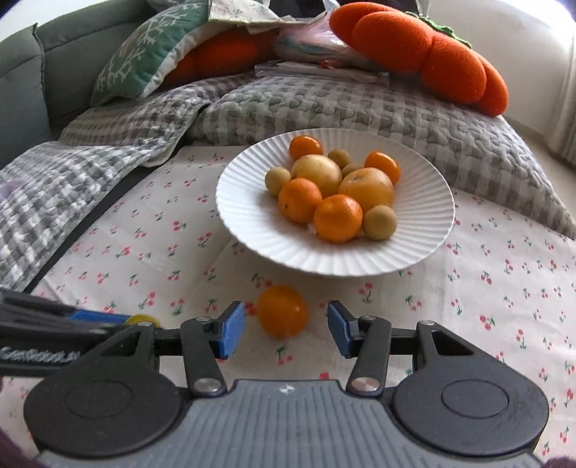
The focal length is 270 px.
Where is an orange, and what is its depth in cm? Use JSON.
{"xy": [283, 315], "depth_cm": 16.5}
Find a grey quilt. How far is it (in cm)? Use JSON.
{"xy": [324, 104], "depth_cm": 31.3}
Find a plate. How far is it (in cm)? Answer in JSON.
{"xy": [252, 230], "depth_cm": 19.8}
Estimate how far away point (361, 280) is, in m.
0.20
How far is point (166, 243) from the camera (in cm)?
24.5
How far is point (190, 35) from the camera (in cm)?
37.6
